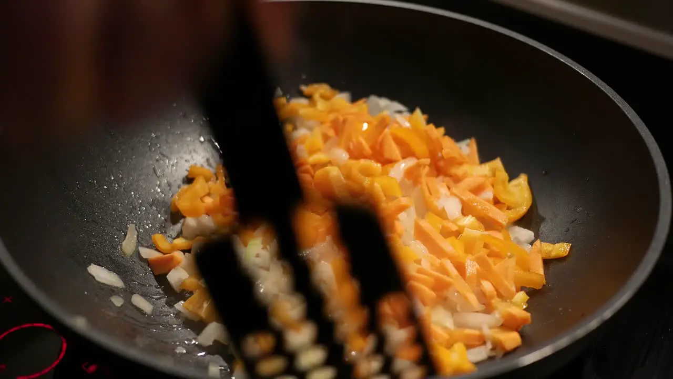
Length of the chopped onion at pixel [476, 320] (longest side)? In cm, please. No need to be exact. Answer in JSON. Answer: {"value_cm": 2}
Quick question, how long is the orange vegetable piece at pixel [480, 208]? In cm, please. No need to be exact. Answer in JSON. Answer: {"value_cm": 3}
How far apart are the orange vegetable piece at pixel [480, 208] and the chopped onion at pixel [476, 320] in real space, point to point? In cm, please. No need to be exact. Answer in JSON. Answer: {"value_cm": 5}
For this image, determine the depth of the orange vegetable piece at pixel [480, 208]. In cm, please. No need to be exact. Answer in JSON. Answer: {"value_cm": 29}
